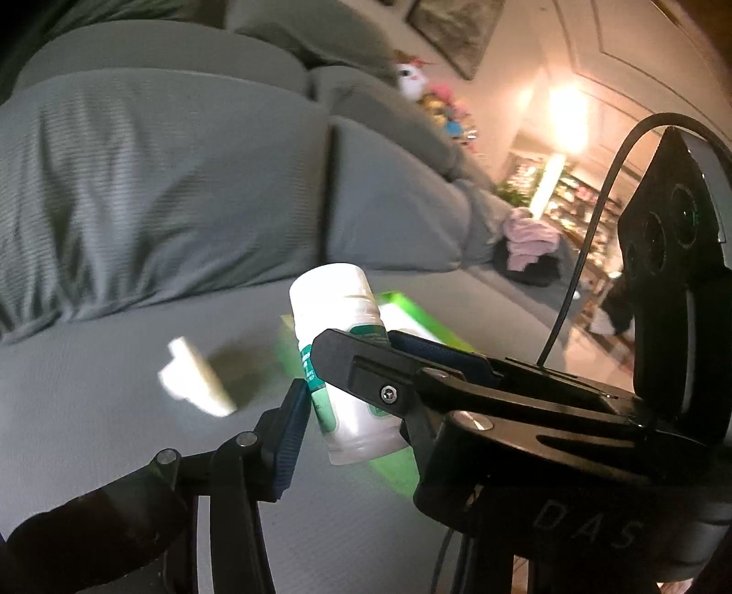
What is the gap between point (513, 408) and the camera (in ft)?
0.174

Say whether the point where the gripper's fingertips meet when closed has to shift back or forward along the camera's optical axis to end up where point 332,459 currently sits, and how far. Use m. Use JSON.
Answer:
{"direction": "back", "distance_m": 0.036}

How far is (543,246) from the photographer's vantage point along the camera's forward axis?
1.171 metres

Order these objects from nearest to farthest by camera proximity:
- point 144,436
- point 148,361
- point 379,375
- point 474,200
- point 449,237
point 379,375 < point 144,436 < point 148,361 < point 449,237 < point 474,200

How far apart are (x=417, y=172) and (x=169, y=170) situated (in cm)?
59.7

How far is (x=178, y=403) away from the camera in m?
0.229

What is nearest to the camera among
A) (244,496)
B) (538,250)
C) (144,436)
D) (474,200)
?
(244,496)

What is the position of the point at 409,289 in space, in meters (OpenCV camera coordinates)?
(0.107, -0.055, 0.654)

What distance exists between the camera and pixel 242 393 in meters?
0.271

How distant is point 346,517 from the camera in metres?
0.196

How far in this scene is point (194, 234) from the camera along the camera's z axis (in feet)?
1.054

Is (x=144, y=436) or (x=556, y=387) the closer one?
(x=556, y=387)

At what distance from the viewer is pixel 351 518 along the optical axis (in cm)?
19.6

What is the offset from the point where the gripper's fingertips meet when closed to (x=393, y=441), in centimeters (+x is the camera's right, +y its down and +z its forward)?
(1.1, 1.1, -3.8)

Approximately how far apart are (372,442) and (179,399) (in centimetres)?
24.2

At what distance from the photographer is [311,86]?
494mm

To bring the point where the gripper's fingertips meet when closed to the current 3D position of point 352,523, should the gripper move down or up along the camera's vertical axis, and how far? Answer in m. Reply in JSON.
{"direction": "down", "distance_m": 0.145}

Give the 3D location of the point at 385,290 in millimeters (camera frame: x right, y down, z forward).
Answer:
(47, -50, 610)

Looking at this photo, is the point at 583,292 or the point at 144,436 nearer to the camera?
the point at 144,436

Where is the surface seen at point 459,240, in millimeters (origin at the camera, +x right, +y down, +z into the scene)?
(322, -246, 897)

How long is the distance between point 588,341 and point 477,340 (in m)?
3.018

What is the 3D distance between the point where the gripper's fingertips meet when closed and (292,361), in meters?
0.189

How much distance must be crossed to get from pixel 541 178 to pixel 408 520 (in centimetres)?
457.3

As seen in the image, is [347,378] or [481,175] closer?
[347,378]

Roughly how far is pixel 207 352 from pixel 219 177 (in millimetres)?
231

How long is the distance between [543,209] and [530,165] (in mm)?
706

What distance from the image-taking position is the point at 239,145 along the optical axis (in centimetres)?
31.7
